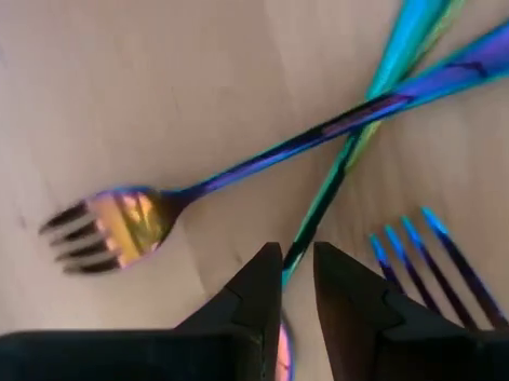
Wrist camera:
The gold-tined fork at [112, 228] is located 62 mm from the end effector's fingertips.
